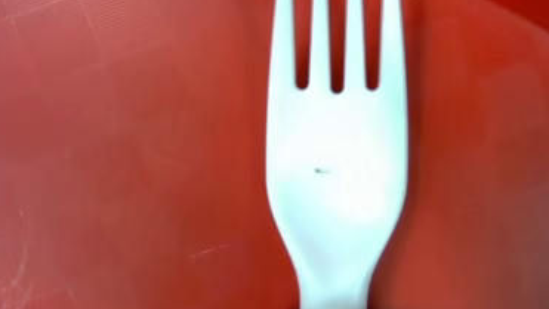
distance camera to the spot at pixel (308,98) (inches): 3.5
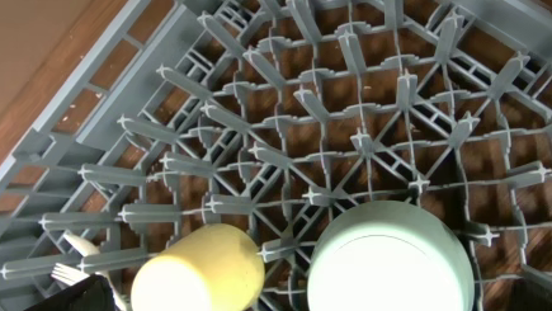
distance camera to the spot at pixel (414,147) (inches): 13.6
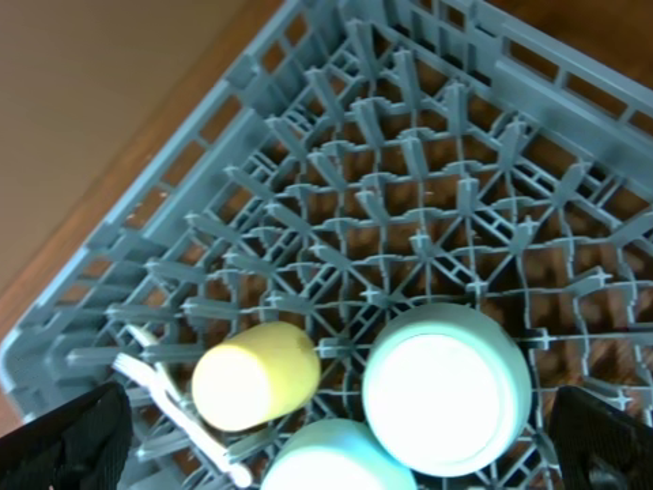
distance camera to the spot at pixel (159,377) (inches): 15.4
